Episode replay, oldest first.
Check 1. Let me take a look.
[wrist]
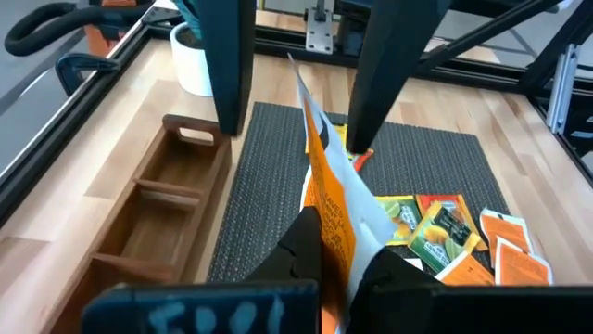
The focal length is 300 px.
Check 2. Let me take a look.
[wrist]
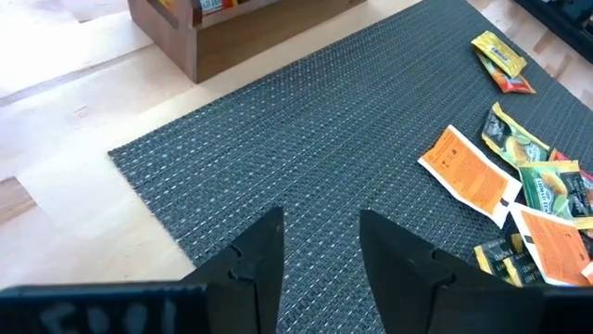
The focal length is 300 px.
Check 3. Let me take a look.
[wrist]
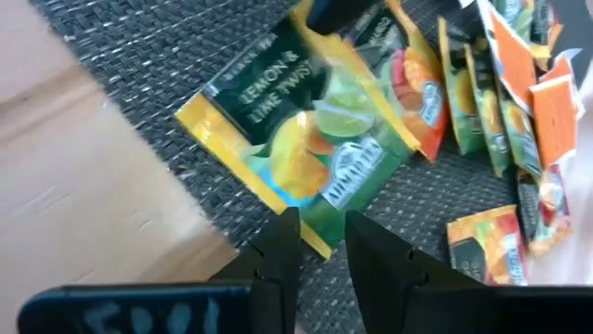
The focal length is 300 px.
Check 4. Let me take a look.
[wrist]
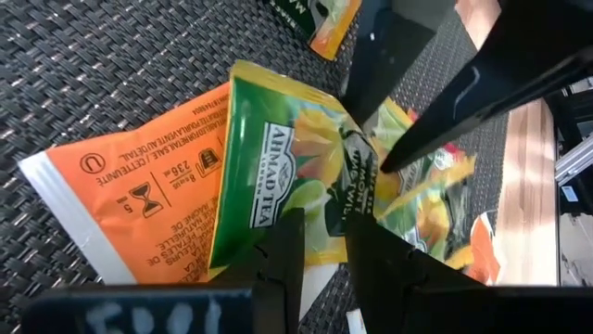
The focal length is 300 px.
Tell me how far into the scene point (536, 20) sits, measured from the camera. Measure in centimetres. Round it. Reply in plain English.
From the viewpoint of this photo, point (536, 20) is 7 centimeters away.
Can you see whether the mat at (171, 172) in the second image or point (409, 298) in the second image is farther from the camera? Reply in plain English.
Between the mat at (171, 172) in the second image and point (409, 298) in the second image, the one lying at greater depth is the mat at (171, 172) in the second image.
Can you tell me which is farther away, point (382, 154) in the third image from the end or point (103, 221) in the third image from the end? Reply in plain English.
Comparing point (103, 221) in the third image from the end and point (382, 154) in the third image from the end, the more distant object is point (382, 154) in the third image from the end.
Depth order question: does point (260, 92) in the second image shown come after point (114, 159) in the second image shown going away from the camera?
Yes.
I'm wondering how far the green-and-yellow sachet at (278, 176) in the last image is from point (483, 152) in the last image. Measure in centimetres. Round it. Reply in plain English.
The actual distance between point (483, 152) in the last image and the green-and-yellow sachet at (278, 176) in the last image is close to 20 centimeters.
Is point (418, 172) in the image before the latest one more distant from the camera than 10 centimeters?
Yes.
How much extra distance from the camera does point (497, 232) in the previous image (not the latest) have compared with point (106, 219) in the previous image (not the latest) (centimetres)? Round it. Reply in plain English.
The depth gap between point (106, 219) in the previous image (not the latest) and the farther point (497, 232) in the previous image (not the latest) is 9 centimeters.
